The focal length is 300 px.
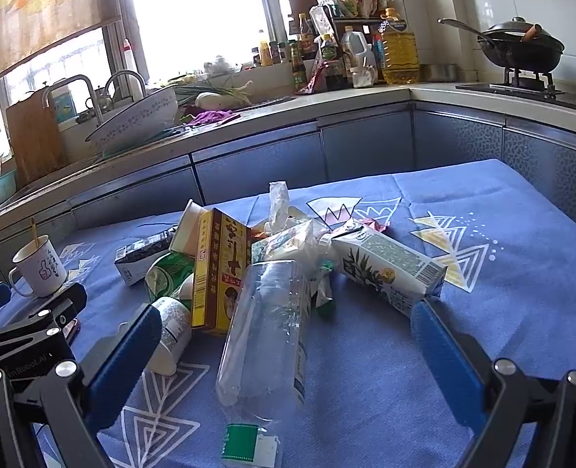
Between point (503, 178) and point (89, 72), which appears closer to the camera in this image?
point (503, 178)

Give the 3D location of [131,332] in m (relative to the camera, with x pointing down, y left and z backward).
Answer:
(0.035, 0.054, -0.091)

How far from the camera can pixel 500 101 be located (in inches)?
22.42

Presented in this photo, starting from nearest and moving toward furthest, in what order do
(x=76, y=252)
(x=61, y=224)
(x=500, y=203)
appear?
(x=500, y=203) < (x=76, y=252) < (x=61, y=224)

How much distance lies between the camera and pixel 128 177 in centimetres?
70.3

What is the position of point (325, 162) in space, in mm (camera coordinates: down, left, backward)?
(-217, -114, -895)

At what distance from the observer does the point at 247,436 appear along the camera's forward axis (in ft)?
0.518

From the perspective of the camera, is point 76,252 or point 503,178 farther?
point 76,252

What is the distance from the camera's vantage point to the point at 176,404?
0.230 m

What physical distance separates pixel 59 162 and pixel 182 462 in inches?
49.87

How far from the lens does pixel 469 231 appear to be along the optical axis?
12.57 inches

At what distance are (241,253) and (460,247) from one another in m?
0.246

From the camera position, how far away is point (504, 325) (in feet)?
0.711

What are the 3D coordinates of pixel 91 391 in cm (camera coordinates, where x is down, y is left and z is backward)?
(4.5, 5.5, -6.2)

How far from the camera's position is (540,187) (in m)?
0.558

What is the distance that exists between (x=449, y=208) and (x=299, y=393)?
0.327 metres

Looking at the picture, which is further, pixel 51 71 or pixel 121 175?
pixel 51 71

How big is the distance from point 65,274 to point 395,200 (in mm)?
595

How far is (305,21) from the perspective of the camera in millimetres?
1171

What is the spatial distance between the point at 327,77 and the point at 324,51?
0.393 ft

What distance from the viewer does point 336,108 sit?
836mm

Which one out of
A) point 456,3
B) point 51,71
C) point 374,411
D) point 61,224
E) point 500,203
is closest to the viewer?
point 374,411

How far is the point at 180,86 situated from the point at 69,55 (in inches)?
25.77
